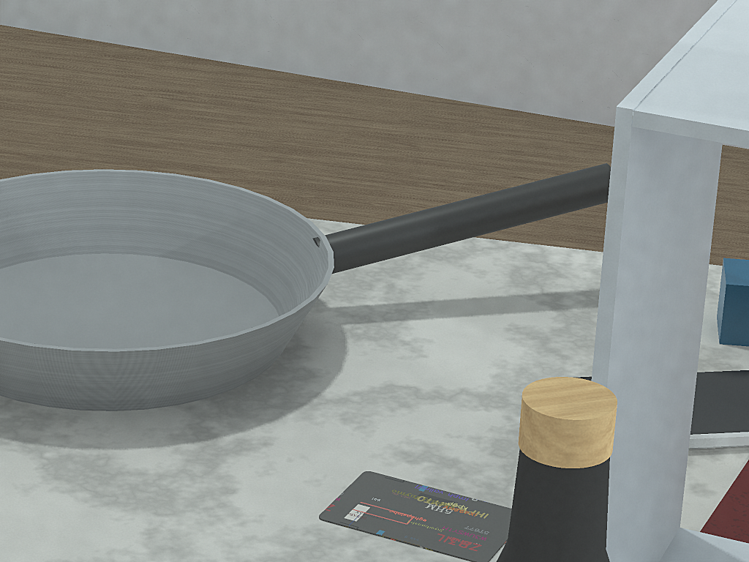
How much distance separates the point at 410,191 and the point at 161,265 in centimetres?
264.7

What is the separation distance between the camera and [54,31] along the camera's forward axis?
15.406 feet

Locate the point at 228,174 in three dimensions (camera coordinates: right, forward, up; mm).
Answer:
(-237, 4098, 173)

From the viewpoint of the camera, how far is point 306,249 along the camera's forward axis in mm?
1383

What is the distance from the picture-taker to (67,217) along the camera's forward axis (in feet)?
4.727

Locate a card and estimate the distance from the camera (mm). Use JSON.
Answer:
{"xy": [421, 516], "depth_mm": 1189}

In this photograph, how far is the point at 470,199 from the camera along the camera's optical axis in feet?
4.576

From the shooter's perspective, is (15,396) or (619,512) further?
(15,396)

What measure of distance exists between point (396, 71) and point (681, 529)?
3347 mm

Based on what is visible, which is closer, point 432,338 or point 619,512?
point 619,512

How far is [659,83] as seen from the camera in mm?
969

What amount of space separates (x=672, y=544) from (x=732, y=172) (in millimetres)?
3097

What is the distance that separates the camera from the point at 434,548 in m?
1.163

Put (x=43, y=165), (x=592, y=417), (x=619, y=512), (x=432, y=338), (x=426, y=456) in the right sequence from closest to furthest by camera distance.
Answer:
(x=592, y=417), (x=619, y=512), (x=426, y=456), (x=432, y=338), (x=43, y=165)

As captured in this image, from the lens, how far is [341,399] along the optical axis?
4.260 feet

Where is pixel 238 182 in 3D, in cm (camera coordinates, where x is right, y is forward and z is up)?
(-21.8, 406.9, 15.8)

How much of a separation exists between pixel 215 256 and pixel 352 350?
0.123 metres

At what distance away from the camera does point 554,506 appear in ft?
2.606
